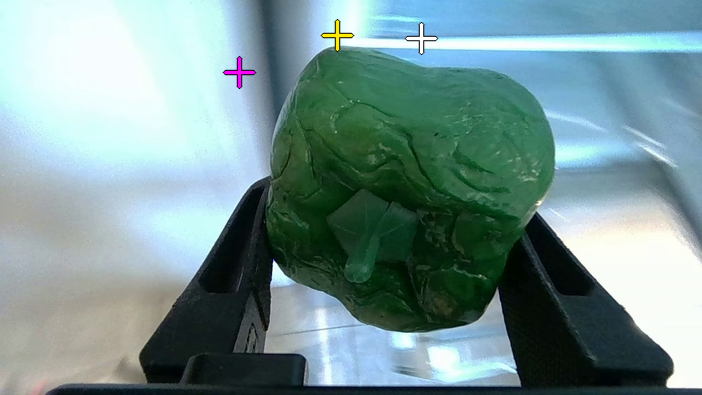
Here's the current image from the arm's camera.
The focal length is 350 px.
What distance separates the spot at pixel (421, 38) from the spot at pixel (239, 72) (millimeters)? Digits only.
168
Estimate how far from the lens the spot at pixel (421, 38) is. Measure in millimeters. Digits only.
323
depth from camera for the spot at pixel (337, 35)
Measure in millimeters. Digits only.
299
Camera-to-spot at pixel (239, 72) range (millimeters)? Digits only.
315
